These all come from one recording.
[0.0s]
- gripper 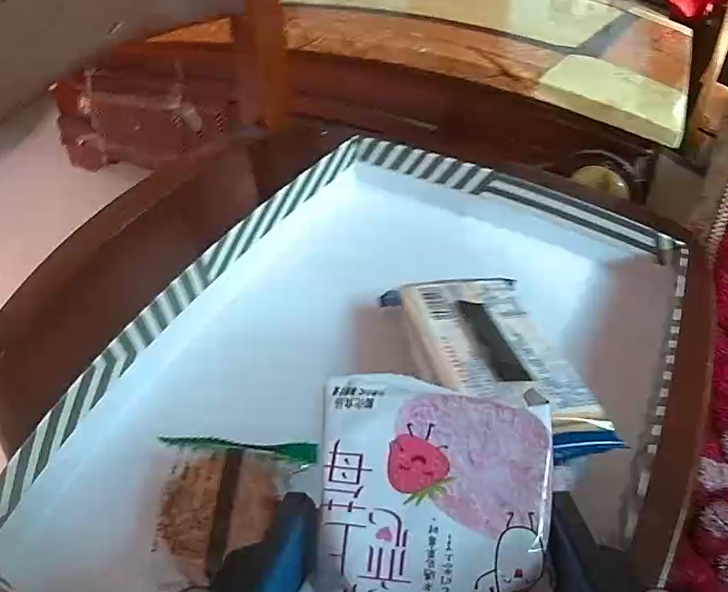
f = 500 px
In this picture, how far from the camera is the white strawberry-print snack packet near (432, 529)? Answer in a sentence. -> The white strawberry-print snack packet near (432, 529) lies at roughly 9.5 cm from the camera.
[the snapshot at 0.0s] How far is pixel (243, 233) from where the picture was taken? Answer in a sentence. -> From the lens, pixel (243, 233) is about 26.7 cm away.
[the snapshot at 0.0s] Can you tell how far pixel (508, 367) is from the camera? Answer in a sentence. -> As far as I can tell, pixel (508, 367) is 18.6 cm from the camera.
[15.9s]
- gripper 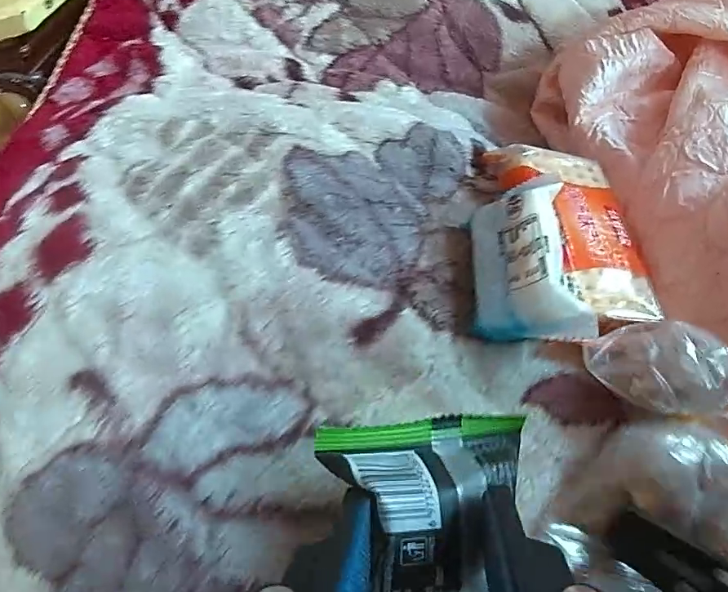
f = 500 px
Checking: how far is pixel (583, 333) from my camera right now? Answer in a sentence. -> Relative to the camera, pixel (583, 333) sits at a depth of 15.7 cm.
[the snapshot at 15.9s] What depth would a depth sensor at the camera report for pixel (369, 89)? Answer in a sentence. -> Seen from the camera, pixel (369, 89) lies at a depth of 29.5 cm.
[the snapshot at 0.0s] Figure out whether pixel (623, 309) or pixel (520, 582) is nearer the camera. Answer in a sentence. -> Depth-wise, of pixel (520, 582) and pixel (623, 309), the nearer is pixel (520, 582).
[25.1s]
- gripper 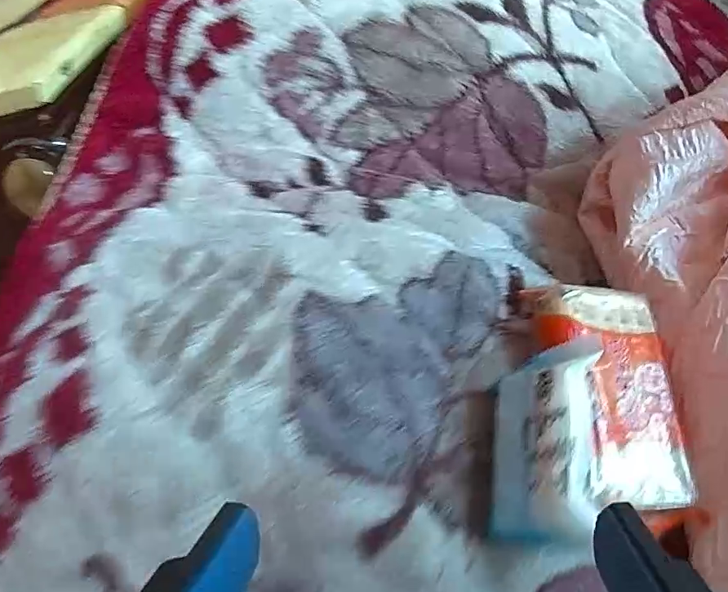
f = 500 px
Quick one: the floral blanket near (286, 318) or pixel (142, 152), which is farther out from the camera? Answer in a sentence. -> Seen from the camera, of pixel (142, 152) and the floral blanket near (286, 318) the further one is pixel (142, 152).
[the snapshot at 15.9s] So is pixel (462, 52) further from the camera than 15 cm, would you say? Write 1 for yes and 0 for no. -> 1
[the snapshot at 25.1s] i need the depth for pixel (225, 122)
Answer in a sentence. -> From where the picture was taken, pixel (225, 122) is about 28.5 cm away.
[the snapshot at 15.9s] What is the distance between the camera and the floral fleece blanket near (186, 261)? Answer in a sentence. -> The picture puts the floral fleece blanket near (186, 261) at a depth of 18.1 cm.
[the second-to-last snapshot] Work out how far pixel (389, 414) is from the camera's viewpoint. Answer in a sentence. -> Looking through the camera, pixel (389, 414) is about 15.8 cm away.
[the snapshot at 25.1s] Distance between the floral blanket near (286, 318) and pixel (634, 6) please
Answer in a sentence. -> The actual distance between the floral blanket near (286, 318) and pixel (634, 6) is close to 35.1 cm.
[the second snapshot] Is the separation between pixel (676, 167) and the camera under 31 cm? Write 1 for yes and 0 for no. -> 1
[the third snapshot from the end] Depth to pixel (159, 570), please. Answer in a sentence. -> Measured from the camera, pixel (159, 570) is 16.6 cm away.
